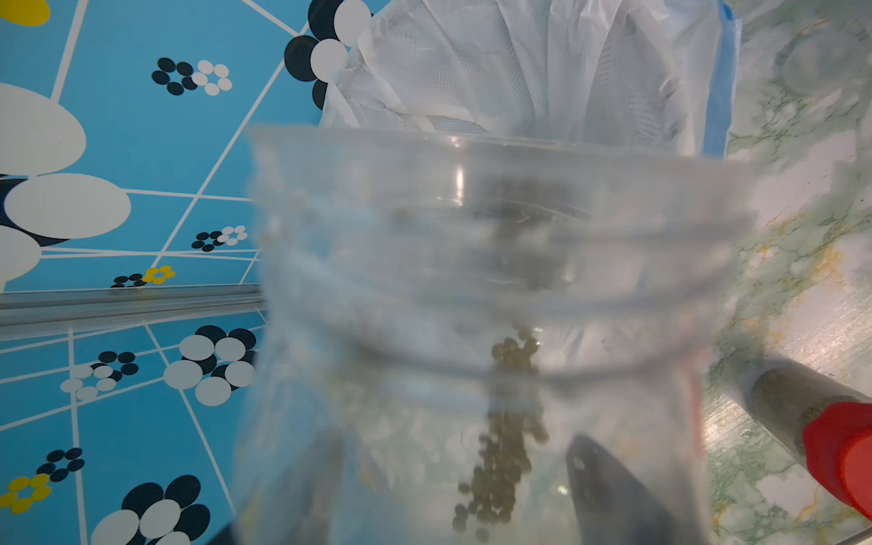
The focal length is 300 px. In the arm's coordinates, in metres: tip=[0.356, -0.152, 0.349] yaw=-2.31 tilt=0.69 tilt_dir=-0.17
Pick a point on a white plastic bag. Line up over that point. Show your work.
White plastic bag: pixel (579, 71)
Spot straight below the gripper: (556, 321)
Gap right in the picture ≈ 0.042 m
Gap up in the picture ≈ 0.147 m
Picture right, in the arm's axes = (cos(yaw), sin(yaw)) = (cos(-2.31), sin(-2.31)) = (-0.674, -0.739)
Picture up, in the arm's axes = (-sin(yaw), cos(yaw)) = (0.739, -0.674)
Move = gap right * picture right + gap up * picture up = 0.042 * (-0.674, -0.739) + 0.147 * (0.739, -0.674) = (0.080, -0.130) m
Goal = tip + move = (0.356, -0.152) + (0.080, -0.130) = (0.436, -0.282) m
Distance to move = sqrt(0.080^2 + (-0.130)^2) = 0.153 m
Lined up before moving (within 0.02 m)? 0.153 >= 0.02, so no
